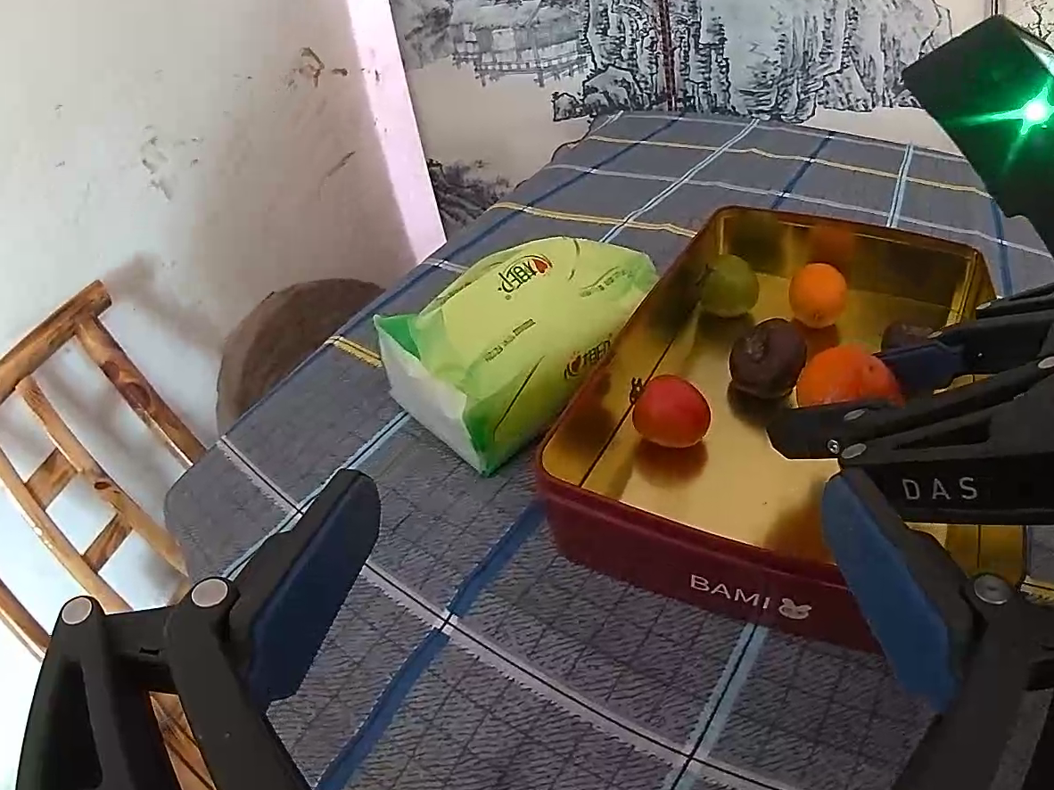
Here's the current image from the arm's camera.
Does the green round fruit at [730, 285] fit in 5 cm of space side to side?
Yes.
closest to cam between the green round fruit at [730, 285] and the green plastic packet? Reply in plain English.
It looks like the green plastic packet is nearer.
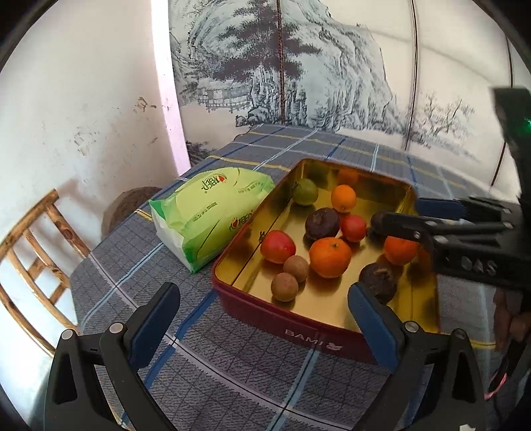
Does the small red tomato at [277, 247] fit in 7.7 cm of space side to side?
Yes.
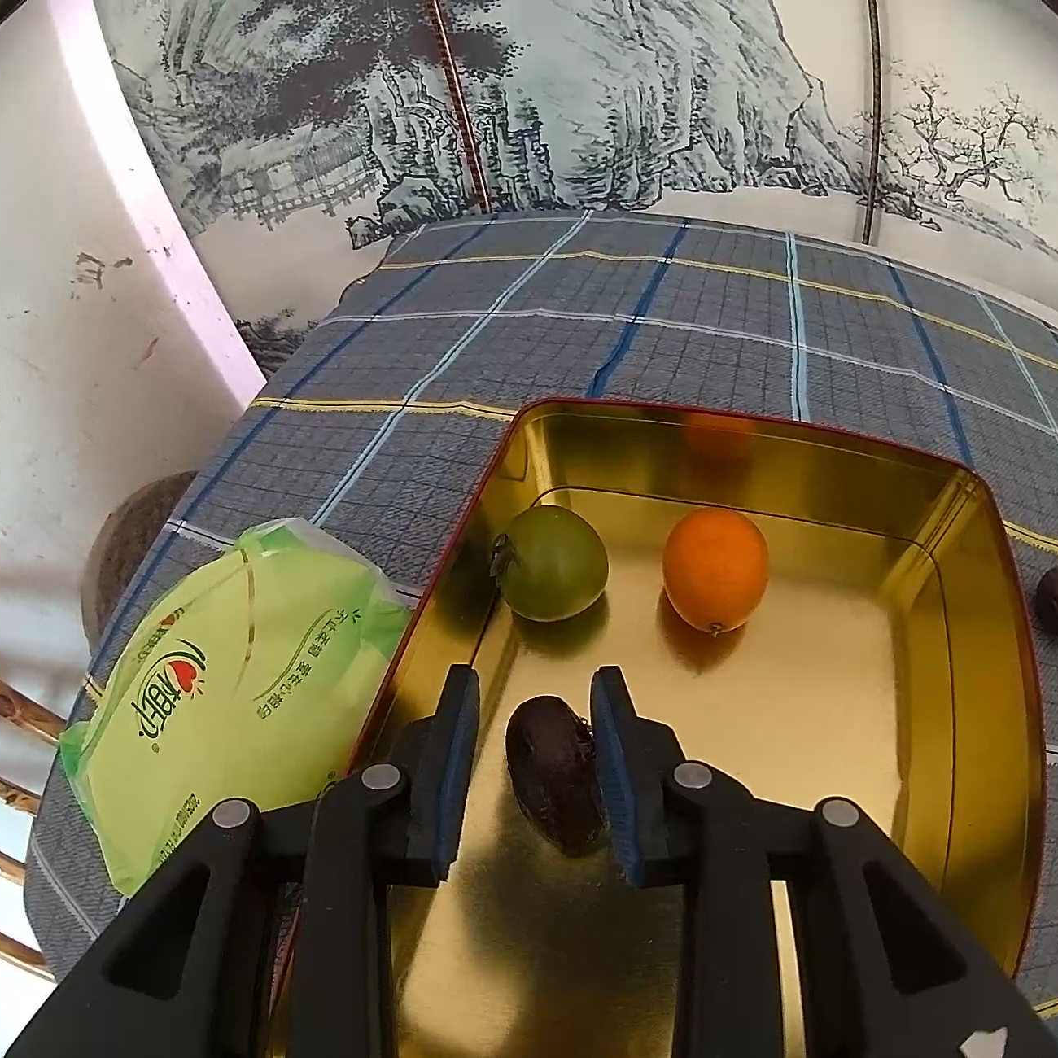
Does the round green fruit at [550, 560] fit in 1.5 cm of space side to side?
No.
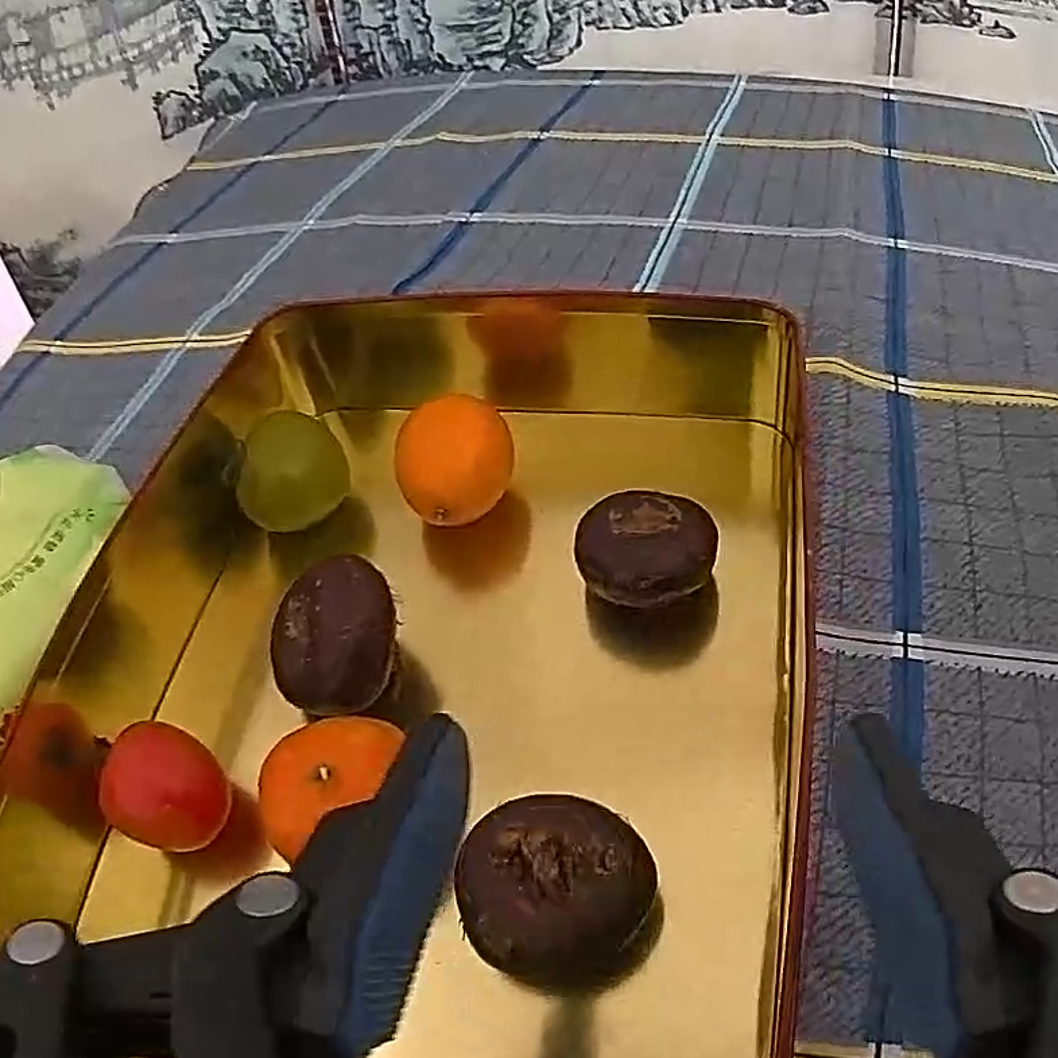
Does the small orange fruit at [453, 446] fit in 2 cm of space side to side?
No.
